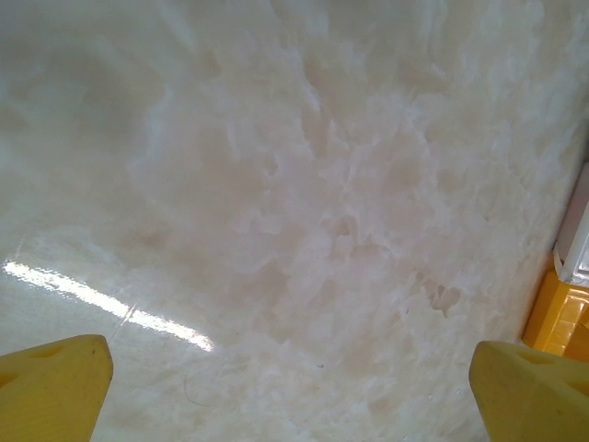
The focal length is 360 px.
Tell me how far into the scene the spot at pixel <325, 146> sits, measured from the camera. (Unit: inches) 7.7 in.
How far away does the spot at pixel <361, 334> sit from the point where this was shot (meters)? 0.275 m.
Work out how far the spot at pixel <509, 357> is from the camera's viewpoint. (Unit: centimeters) 8.0 cm.
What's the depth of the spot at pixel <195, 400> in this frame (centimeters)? 22.2 cm.
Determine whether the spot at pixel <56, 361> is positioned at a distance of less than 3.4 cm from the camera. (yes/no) No.
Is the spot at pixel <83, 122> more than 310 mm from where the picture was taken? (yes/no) No.
